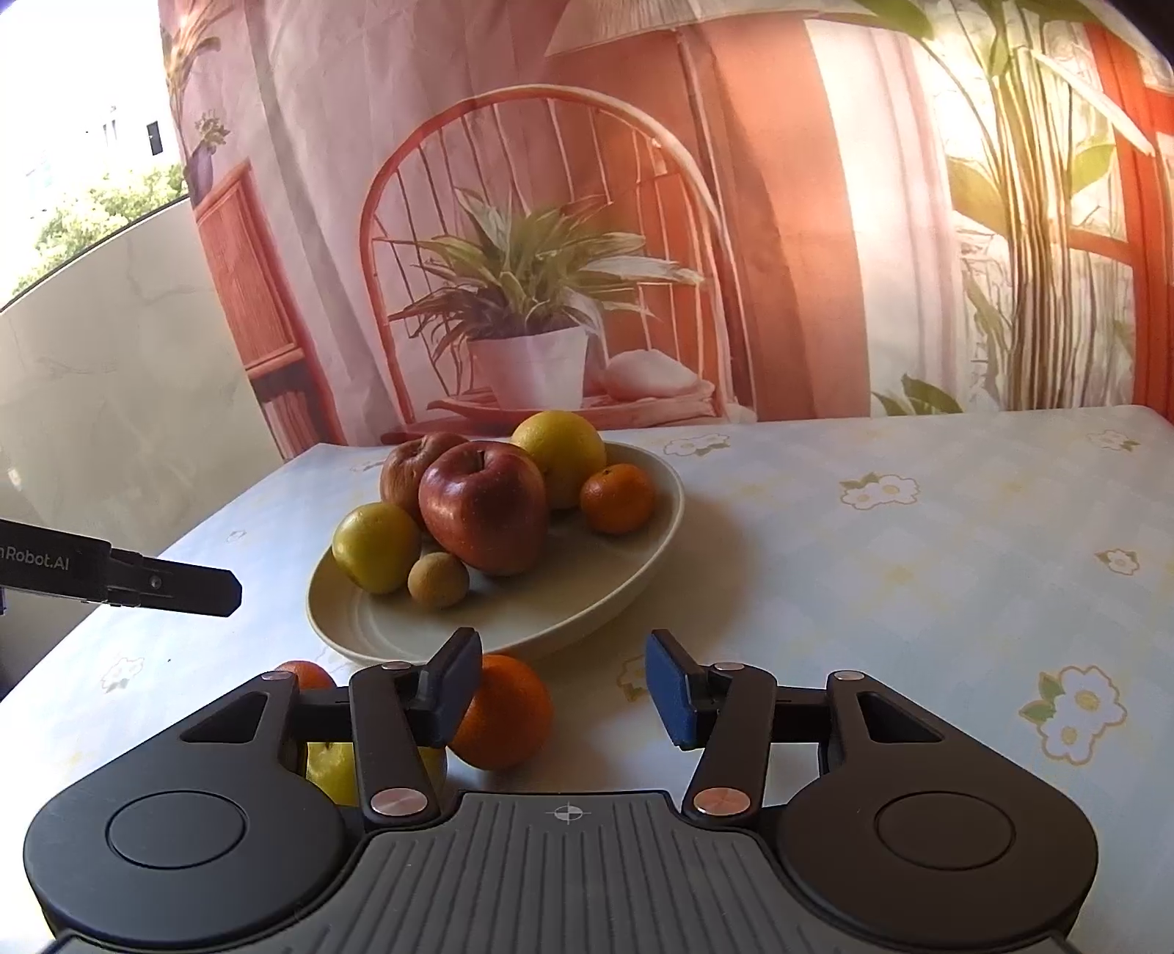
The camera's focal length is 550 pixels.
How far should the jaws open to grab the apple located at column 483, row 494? About 2.3 in.
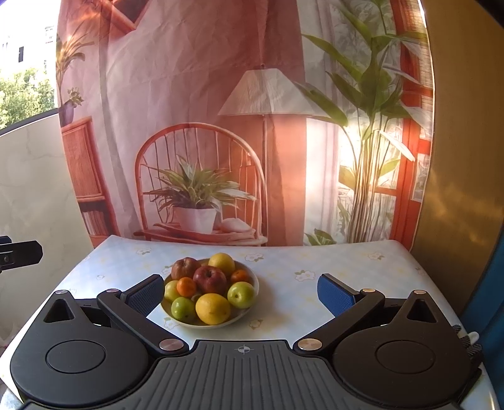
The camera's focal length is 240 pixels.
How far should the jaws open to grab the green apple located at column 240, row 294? About 1.8 in.
